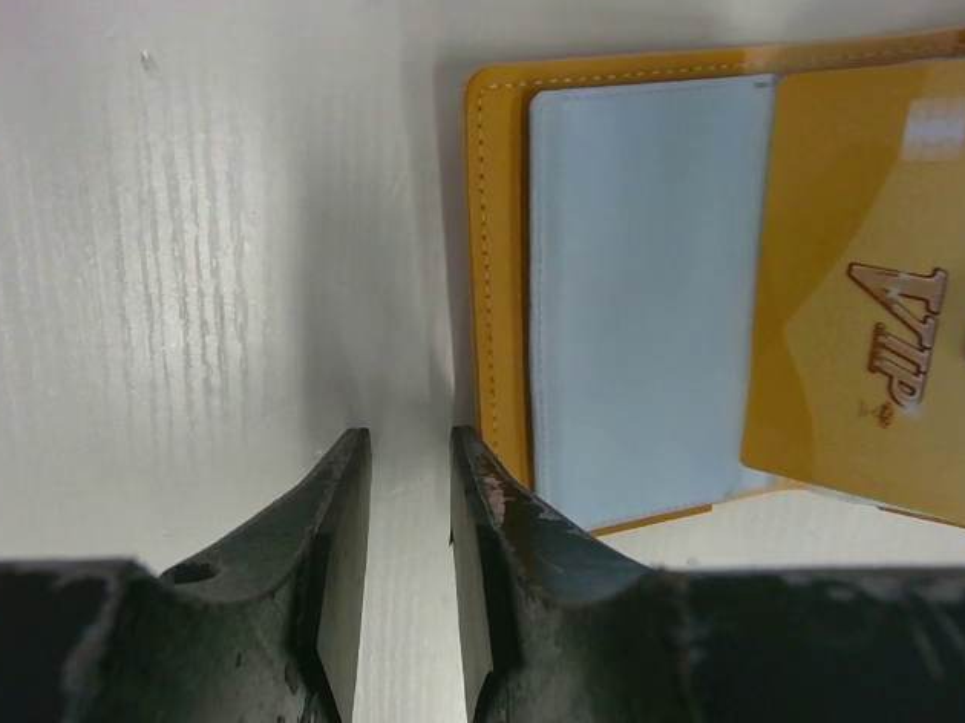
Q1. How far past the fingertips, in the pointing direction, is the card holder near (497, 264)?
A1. Still 0.022 meters.

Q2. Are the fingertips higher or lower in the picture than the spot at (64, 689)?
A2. In the picture, the fingertips appear higher than the spot at (64, 689).

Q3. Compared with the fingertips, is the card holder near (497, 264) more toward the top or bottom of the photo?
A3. The card holder near (497, 264) is closer to the top edge than the fingertips.

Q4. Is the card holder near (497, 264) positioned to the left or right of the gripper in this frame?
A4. Going by the photo, right.

